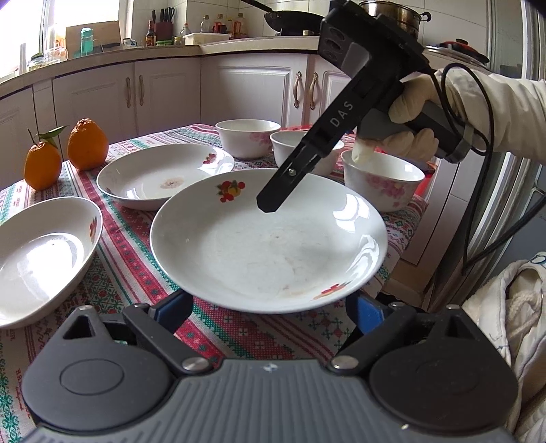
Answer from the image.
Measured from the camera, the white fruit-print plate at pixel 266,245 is 0.199 m away.
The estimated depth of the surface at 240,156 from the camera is 0.403 m.
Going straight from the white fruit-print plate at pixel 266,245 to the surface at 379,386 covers 0.156 m.
